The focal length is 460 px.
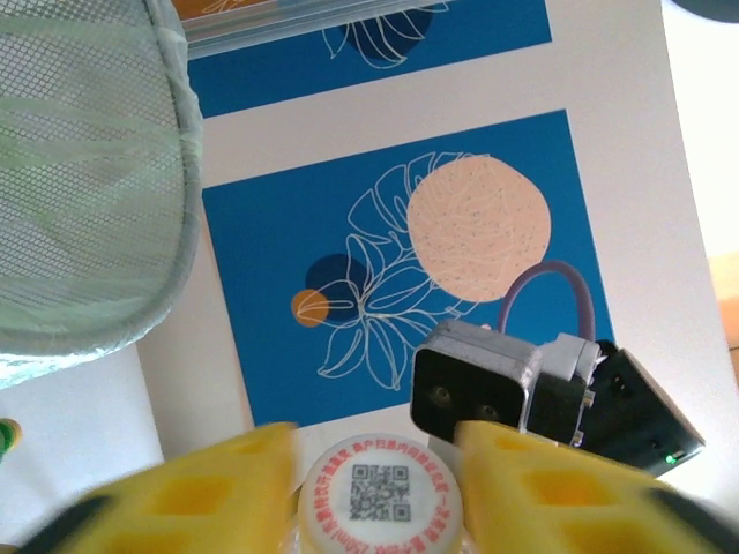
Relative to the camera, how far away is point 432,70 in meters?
0.73

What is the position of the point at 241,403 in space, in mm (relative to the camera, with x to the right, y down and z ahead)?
(-209, 207, 738)

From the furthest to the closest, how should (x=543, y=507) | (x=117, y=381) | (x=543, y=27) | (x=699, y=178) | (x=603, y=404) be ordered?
(x=699, y=178)
(x=543, y=27)
(x=117, y=381)
(x=603, y=404)
(x=543, y=507)

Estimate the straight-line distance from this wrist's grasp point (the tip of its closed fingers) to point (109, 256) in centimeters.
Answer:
18.2

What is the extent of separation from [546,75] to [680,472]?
2.293ft

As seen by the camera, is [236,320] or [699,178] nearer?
[236,320]

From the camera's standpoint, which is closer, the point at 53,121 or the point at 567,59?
the point at 53,121

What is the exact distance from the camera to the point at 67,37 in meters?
0.24

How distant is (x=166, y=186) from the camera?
244mm

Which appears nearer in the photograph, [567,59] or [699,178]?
[567,59]

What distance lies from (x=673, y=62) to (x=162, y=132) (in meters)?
0.84

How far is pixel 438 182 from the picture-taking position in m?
0.74

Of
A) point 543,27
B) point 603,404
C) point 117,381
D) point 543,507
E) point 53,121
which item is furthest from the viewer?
point 543,27

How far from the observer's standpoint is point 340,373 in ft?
2.44

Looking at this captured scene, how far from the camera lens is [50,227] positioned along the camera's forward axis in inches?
9.23

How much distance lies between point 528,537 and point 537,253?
29.26 inches

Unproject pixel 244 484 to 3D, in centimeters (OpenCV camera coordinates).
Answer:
(-1.9, 3.1, 6.7)

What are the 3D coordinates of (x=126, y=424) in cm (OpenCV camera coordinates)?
(-32.7, 19.8, 60.4)

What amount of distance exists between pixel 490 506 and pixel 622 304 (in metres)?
0.79

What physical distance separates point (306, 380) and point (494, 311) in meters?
0.33

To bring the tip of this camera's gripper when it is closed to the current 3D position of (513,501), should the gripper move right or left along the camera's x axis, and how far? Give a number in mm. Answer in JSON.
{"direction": "right", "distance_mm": 18}

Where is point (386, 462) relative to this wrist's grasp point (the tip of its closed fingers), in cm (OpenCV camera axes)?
(0.2, 0.1, -0.7)

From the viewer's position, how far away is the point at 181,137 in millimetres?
256

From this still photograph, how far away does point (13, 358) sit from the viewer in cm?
10.1

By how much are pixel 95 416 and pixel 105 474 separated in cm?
7.1

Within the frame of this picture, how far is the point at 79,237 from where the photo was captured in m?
0.23

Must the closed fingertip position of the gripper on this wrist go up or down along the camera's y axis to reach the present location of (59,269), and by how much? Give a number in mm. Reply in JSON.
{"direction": "up", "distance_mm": 38}
